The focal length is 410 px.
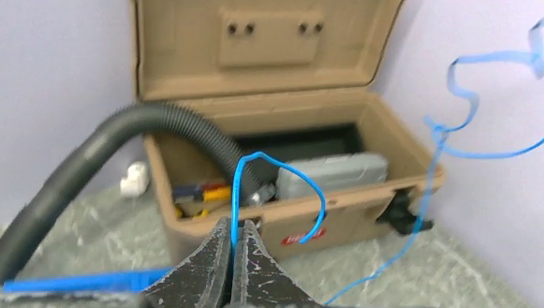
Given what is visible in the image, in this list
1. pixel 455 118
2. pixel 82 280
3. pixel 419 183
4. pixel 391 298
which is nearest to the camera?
pixel 82 280

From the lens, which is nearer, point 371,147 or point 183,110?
point 183,110

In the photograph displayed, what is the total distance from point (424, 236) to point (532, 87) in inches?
12.38

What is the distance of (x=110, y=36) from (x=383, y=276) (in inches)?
22.71

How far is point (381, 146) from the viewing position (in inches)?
29.98

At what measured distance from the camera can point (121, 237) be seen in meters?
0.65

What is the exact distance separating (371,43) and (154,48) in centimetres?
38.9

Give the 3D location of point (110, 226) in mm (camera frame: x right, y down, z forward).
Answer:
(-269, 120, 657)

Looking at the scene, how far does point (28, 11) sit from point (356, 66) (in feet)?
1.80

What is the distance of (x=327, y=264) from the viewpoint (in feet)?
2.25

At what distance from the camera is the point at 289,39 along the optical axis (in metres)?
0.67

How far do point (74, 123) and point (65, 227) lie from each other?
17.4cm

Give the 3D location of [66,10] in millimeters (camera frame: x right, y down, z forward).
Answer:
(-259, -181, 508)

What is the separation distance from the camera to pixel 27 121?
558 millimetres

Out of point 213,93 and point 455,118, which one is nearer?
point 213,93

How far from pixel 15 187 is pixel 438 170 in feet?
2.18

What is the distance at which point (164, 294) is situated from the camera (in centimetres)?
7.7

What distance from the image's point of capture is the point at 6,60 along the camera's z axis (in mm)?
496

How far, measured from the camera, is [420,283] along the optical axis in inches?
27.48

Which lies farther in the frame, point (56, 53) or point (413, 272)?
point (413, 272)

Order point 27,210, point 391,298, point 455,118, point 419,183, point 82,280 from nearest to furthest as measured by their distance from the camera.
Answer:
point 82,280 → point 27,210 → point 419,183 → point 391,298 → point 455,118

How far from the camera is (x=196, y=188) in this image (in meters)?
0.73

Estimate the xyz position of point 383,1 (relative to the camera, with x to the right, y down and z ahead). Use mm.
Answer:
(189, -259, 712)
